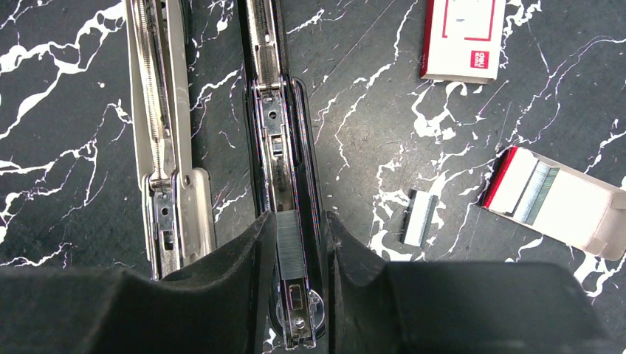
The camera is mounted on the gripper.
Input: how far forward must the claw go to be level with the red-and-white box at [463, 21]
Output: 0.094 m
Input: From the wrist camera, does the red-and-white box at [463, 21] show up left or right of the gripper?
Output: right
